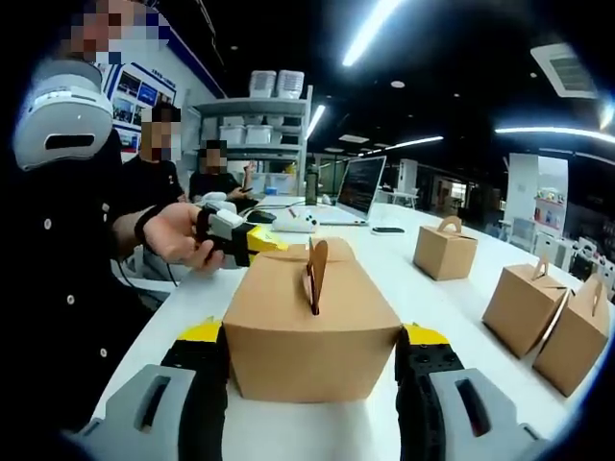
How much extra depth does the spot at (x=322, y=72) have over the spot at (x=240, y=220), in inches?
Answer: 89.2 in
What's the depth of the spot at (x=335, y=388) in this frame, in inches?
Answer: 4.1 in
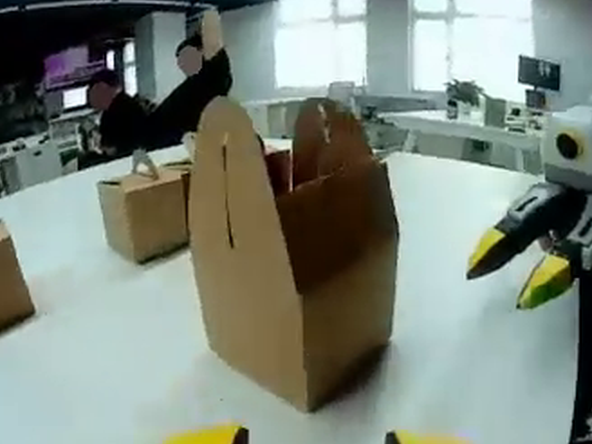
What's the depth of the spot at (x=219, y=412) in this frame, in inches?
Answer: 8.1 in
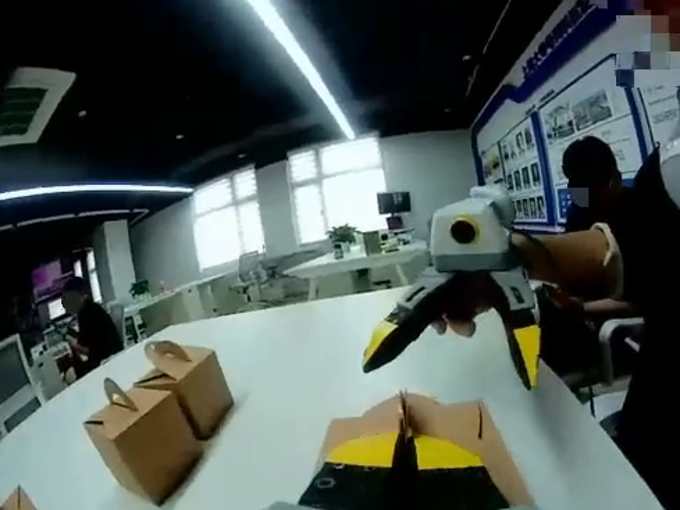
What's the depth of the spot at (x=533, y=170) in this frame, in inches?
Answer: 89.2 in
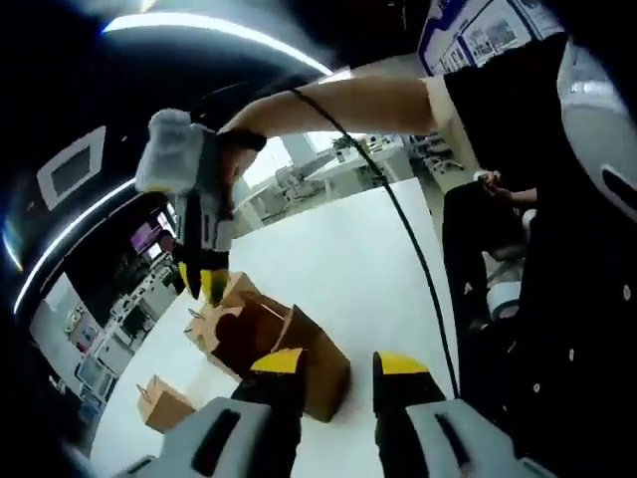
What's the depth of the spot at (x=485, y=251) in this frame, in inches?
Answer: 27.3 in
